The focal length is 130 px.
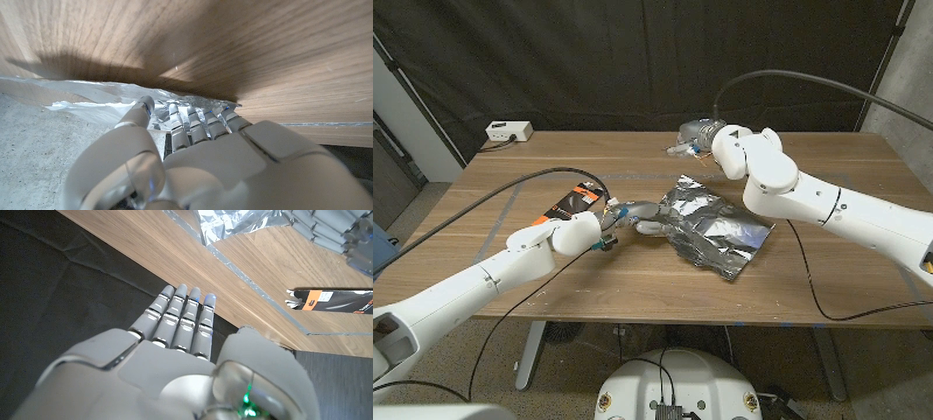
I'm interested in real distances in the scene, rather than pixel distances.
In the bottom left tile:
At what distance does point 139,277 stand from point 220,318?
399 mm

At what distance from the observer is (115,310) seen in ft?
1.423

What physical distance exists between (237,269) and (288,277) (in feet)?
0.369

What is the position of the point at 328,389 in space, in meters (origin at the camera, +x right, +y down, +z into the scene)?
(1.534, 0.706, 1.419)

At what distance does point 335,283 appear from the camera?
10.62 inches

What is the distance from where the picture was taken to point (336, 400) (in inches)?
55.58

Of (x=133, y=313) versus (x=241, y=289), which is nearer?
(x=241, y=289)

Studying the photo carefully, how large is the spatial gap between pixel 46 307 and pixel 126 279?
0.225m

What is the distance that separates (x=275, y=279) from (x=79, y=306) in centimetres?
55.9

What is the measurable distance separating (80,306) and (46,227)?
22.7 centimetres

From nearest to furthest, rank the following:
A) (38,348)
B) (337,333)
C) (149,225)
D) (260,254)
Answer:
(260,254) < (149,225) < (38,348) < (337,333)

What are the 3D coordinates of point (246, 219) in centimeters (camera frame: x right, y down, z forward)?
(9.3, -15.1, 21.0)

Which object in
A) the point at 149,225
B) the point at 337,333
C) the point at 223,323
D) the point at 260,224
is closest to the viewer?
the point at 260,224

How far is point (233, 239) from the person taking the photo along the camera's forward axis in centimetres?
26.3

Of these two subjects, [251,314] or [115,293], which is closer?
[115,293]

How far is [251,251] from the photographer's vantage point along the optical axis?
0.894 feet

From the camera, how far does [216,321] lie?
62.1 centimetres

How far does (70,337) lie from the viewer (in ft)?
1.252

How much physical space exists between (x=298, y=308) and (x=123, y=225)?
20.45 inches

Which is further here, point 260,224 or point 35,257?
point 35,257

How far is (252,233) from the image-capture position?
240 mm

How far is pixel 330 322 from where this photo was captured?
0.388 metres

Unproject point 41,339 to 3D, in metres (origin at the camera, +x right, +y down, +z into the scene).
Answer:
(-0.403, 0.051, 0.355)
